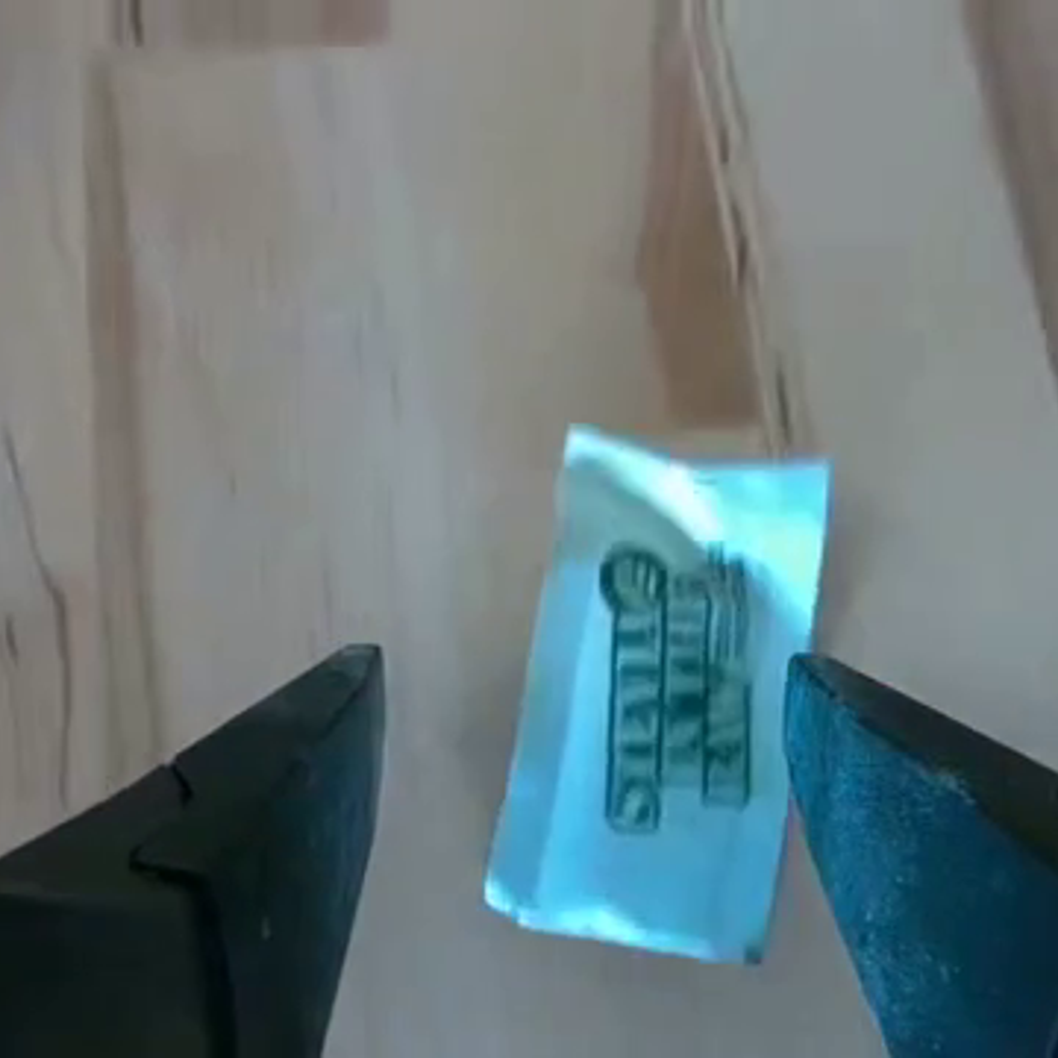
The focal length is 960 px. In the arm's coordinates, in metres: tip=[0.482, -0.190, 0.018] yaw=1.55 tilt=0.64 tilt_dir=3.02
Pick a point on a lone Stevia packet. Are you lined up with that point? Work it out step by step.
Lone Stevia packet: pixel (668, 697)
Spot straight below the gripper: (591, 711)
Gap right in the image: about 0.009 m
Gap up in the image: about 0.001 m
Image right, in the arm's axes = (cos(yaw), sin(yaw)) = (cos(1.55), sin(1.55)) = (0.021, 1.000)
Image up, in the arm's axes = (-sin(yaw), cos(yaw)) = (-1.000, 0.021)
Move = gap right * image right + gap up * image up = 0.009 * (0.021, 1.000) + 0.001 * (-1.000, 0.021) = (-0.001, 0.009) m
New position = tip + move = (0.482, -0.190) + (-0.001, 0.009) = (0.481, -0.181) m
Length of the move = sqrt((-0.001)^2 + 0.009^2) = 0.009 m
Lined up (within 0.02 m)? 0.009 < 0.02, so yes
